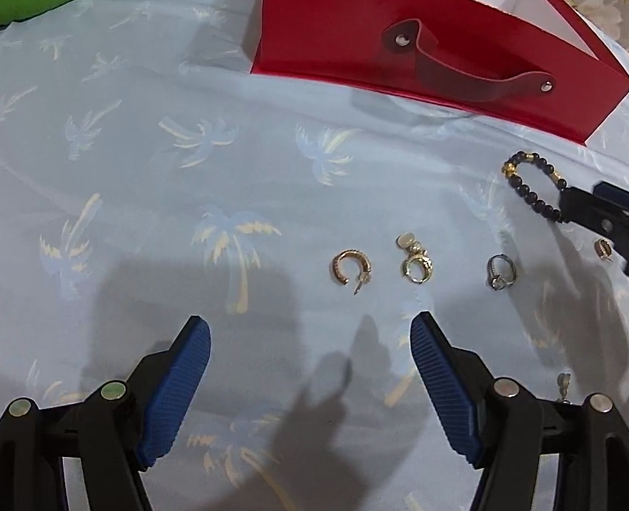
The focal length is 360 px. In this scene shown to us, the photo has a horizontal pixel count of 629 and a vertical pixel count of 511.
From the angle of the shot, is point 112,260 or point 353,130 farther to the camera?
point 353,130

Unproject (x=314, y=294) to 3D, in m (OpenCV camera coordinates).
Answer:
(0.000, 0.018, 0.163)

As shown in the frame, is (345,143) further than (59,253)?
Yes

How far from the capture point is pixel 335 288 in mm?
166

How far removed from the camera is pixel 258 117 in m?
0.209

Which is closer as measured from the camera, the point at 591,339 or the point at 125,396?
the point at 125,396

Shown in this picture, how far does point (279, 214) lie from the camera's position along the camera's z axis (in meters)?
0.179

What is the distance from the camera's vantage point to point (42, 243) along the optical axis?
14.9cm

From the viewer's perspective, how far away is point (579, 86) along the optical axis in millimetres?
209

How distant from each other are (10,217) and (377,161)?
0.227 metres

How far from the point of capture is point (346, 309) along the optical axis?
162mm

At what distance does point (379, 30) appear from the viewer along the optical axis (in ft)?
0.640

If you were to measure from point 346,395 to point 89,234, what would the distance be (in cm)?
14.8

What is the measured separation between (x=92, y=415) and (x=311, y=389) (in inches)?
3.76

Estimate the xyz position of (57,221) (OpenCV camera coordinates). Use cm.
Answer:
(-14.0, -1.5, 15.6)

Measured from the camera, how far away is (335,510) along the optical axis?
120 mm

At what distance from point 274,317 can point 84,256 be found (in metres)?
0.101
